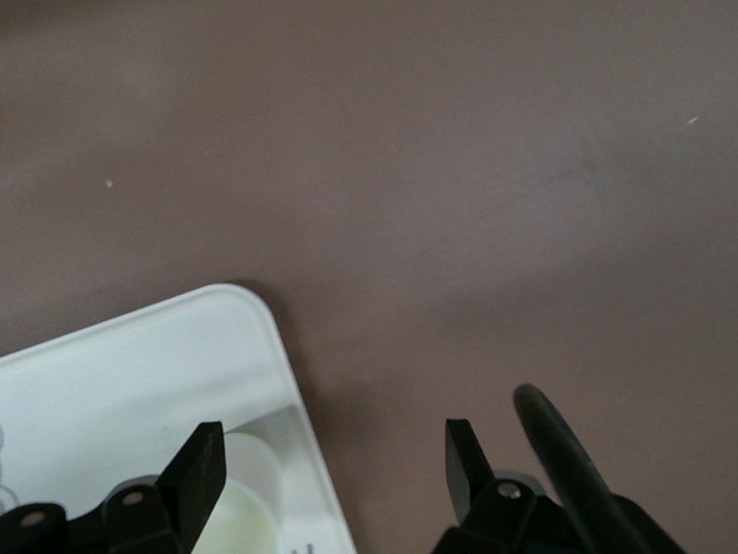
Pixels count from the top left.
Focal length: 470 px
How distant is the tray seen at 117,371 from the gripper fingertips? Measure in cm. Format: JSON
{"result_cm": 19.0}
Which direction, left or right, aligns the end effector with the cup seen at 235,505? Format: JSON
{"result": "left"}
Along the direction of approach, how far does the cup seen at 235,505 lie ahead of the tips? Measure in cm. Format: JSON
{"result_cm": 5.6}
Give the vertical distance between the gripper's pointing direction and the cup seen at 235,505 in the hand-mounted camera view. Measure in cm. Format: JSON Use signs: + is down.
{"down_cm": 6.5}
